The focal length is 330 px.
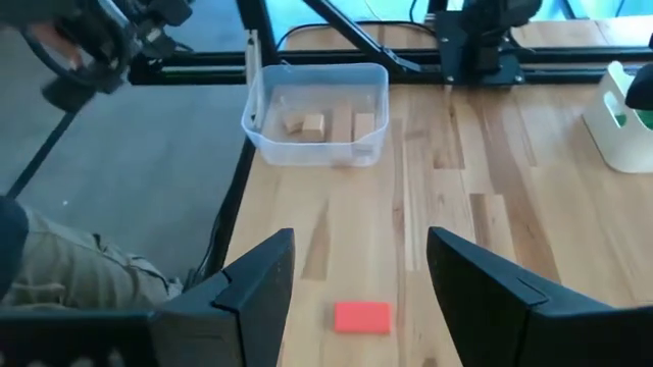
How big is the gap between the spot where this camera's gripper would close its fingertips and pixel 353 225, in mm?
331

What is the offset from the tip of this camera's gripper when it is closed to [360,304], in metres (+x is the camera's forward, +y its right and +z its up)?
(0.258, 0.020, -0.116)

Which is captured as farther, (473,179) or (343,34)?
(343,34)

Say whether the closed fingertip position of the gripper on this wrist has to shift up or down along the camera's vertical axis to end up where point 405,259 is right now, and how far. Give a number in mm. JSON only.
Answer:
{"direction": "down", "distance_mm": 75}

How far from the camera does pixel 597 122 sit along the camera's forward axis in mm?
474

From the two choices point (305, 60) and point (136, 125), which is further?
point (136, 125)

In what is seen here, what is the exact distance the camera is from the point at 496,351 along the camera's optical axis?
0.227ft

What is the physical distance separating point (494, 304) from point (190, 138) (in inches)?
71.49

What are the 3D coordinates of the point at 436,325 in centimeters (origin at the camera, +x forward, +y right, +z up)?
(36.3, 11.3, -15.7)

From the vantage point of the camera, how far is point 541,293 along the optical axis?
2.50 inches

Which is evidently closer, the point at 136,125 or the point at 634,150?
the point at 634,150

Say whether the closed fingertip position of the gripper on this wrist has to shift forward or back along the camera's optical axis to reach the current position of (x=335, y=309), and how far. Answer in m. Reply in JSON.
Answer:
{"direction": "forward", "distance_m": 0.270}

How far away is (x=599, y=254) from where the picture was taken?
392 millimetres

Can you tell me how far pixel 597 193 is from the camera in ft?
1.43

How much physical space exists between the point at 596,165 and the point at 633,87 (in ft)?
0.67

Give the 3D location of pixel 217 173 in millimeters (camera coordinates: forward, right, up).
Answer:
(1553, -541, 46)

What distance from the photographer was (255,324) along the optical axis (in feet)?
0.22

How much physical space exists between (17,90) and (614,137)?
2.82 m

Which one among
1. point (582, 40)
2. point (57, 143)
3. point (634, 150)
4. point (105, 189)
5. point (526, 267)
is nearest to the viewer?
point (526, 267)

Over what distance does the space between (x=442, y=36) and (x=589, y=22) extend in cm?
29.7

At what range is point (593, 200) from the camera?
43.0 centimetres

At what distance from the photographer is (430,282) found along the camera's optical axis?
38.9cm

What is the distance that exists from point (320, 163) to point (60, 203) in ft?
5.35

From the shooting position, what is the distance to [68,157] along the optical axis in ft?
5.55

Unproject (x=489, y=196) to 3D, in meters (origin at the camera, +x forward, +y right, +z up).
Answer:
(0.447, 0.211, -0.017)

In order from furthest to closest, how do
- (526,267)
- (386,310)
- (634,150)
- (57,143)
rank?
(57,143) → (634,150) → (526,267) → (386,310)

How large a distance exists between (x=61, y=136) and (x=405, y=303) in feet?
7.00
